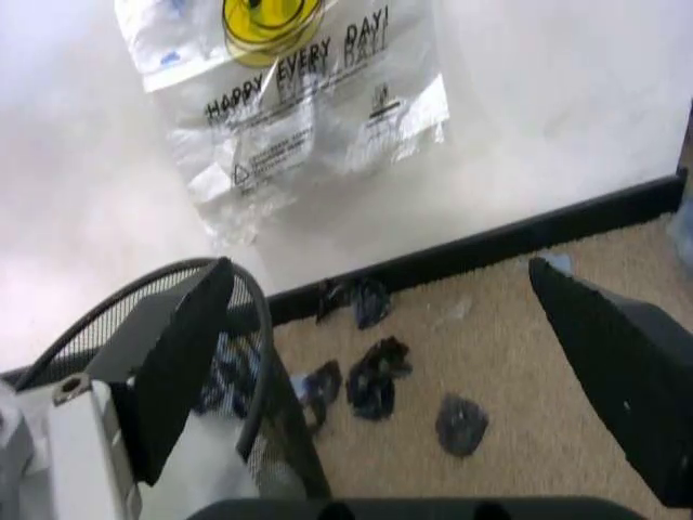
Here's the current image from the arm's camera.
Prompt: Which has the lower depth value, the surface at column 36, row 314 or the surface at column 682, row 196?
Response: the surface at column 682, row 196

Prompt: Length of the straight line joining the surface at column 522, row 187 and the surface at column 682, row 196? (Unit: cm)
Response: roughly 23.7cm

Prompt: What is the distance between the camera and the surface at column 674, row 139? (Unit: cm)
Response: roughly 48.2cm

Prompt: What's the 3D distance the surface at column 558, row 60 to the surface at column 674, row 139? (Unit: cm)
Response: roughly 20.9cm

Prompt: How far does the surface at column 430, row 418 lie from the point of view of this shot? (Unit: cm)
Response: roughly 45.4cm

